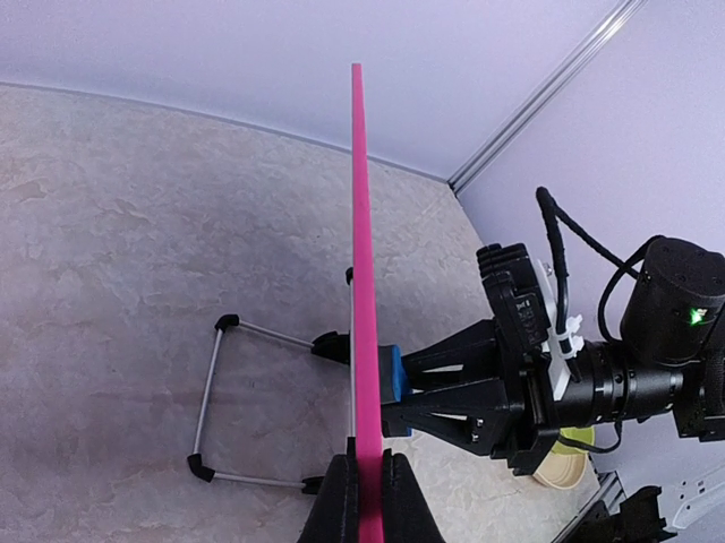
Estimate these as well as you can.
distance camera the surface at (x=435, y=317)
Roughly is fine.
Relative to the camera, the surface at (x=435, y=317) sits at a depth of 0.56 m.
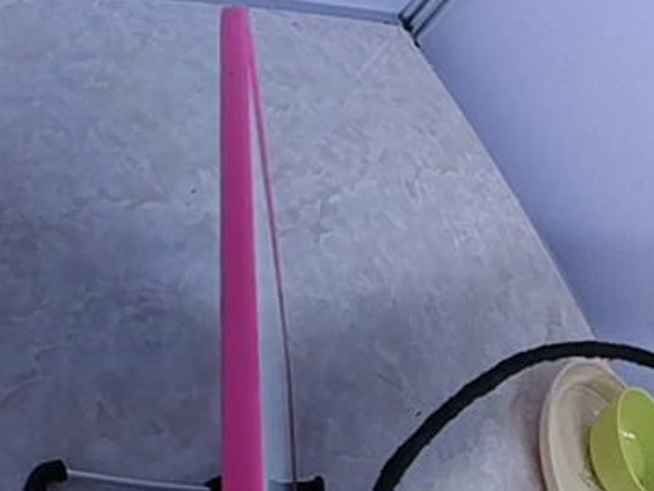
distance camera the surface at (x=178, y=134)
Roughly is fine.
Relative to the camera, the surface at (x=178, y=134) sits at a depth of 0.47 m.
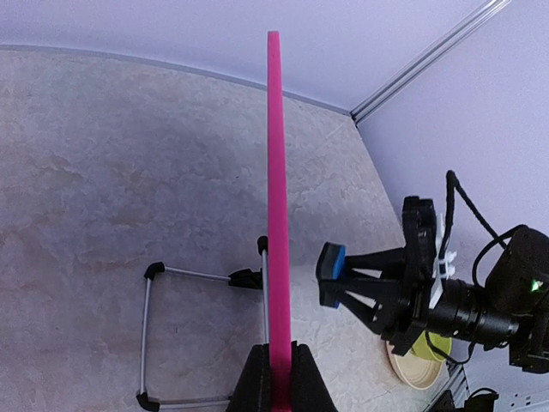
distance camera the surface at (x=101, y=207)
Roughly is fine.
Relative to the camera, the surface at (x=101, y=207) sits at a depth of 0.30 m.
